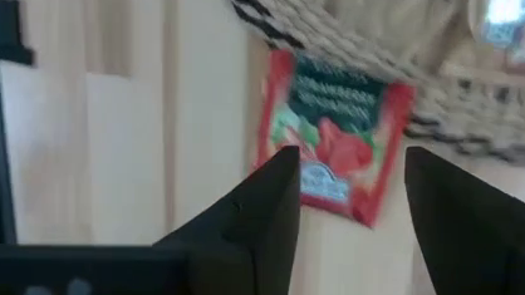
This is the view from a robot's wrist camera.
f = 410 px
What's the depth of the red sachet at (x=335, y=112) in this frame?
1. 7.3 inches
2. 11.6 inches
1
teleop here, will the red sachet at (x=335, y=112) fit between the pads at 1.4 inches open?
1. No
2. Yes
1
